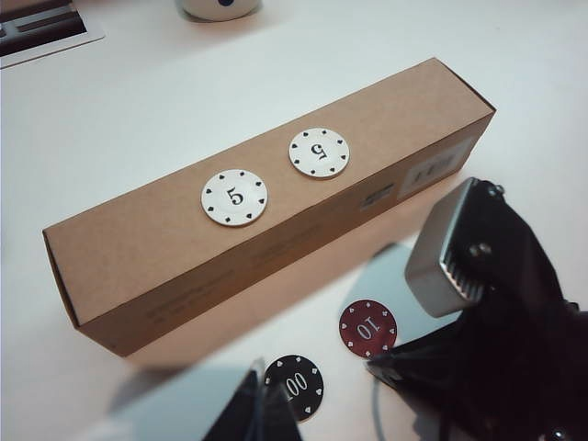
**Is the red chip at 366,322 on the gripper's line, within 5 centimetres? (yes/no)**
No

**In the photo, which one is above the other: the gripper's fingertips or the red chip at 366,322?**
In the photo, the red chip at 366,322 is above the gripper's fingertips.

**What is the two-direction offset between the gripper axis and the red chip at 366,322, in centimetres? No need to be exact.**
It's 5 centimetres to the right and 12 centimetres down.

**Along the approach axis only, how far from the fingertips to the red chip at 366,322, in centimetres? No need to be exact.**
15 centimetres more.

